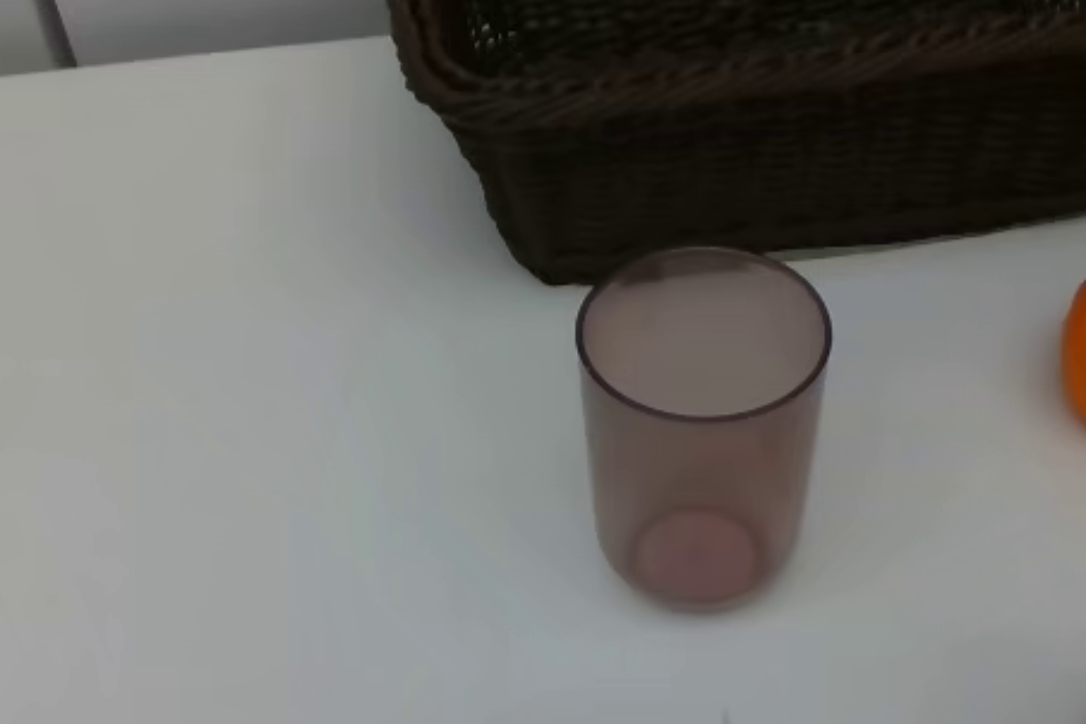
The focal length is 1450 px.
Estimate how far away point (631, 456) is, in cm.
40.0
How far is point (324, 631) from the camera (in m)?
0.46
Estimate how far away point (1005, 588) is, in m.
0.46
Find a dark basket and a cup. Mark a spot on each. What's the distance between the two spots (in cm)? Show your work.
Dark basket: at (655, 73), depth: about 46.7 cm
Cup: at (703, 341), depth: about 42.8 cm
Gap across the image: about 9.0 cm
Depth gap = 46.7 - 42.8 = 3.9 cm
Total distance = sqrt(gap across the image^2 + depth gap^2) = sqrt(9.0^2 + 3.9^2) = 9.8 cm
